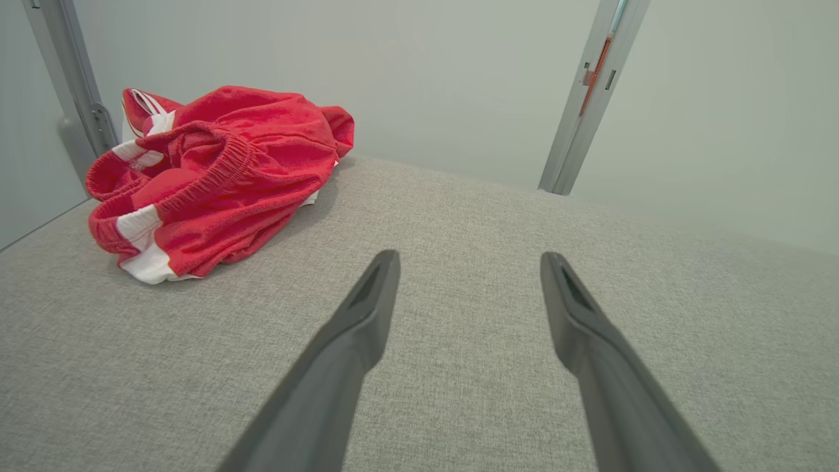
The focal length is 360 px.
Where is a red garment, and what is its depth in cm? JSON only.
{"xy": [201, 186], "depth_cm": 22.7}
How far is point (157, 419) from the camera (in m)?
0.169
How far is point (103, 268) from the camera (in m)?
0.235
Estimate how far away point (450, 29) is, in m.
0.625
